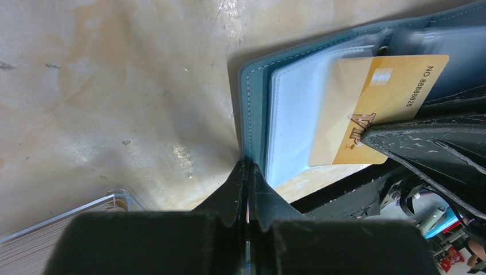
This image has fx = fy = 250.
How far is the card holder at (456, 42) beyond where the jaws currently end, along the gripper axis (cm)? 2.6
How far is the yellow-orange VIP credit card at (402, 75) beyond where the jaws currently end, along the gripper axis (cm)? 1.9
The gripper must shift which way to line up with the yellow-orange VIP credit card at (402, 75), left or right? right
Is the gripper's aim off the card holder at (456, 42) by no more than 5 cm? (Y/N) N
